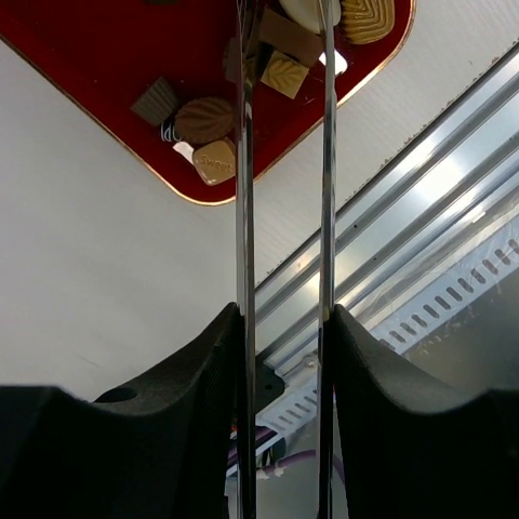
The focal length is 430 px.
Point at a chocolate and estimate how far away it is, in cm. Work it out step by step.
Pixel: (204, 119)
Edges: (175, 124), (234, 116)
Span in pixels = √((234 - 175)² + (124 - 116)²) = 60 px
Actual span ≈ 3.2 cm
Distance from the camera = focal length × actual span / span in pixels = 430 × 3.2 / 60 = 22.9 cm
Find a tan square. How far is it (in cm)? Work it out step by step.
Pixel: (284, 75)
Edges: (267, 65), (301, 84)
Span in pixels = √((301 - 267)² + (84 - 65)²) = 39 px
Actual span ≈ 2.0 cm
Distance from the camera = focal length × actual span / span in pixels = 430 × 2.0 / 39 = 22.1 cm
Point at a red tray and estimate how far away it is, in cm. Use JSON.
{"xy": [102, 51], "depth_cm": 22.8}
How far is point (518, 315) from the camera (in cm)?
33.2
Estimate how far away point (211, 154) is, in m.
0.25
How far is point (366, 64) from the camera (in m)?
0.23
